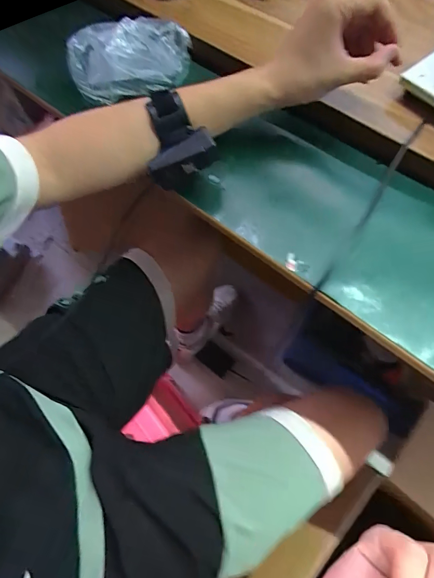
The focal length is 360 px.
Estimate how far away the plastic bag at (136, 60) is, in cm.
41.1
